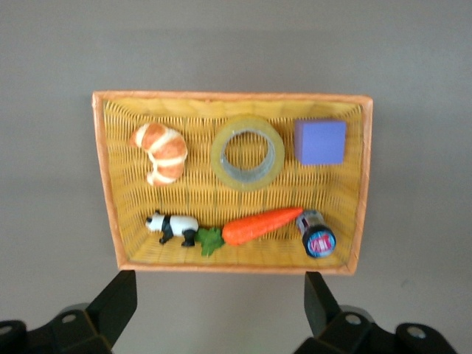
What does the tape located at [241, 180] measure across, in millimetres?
Around 109 millimetres, I'd say.
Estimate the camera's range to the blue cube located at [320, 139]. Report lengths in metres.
Maybe 0.405 metres.
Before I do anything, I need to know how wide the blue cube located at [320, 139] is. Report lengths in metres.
About 0.072 metres.
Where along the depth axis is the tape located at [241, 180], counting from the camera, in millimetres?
440 millimetres or so.
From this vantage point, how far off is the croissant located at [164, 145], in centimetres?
Roughly 42.1 centimetres.
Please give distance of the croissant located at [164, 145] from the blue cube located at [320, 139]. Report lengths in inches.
Around 8.9 inches.
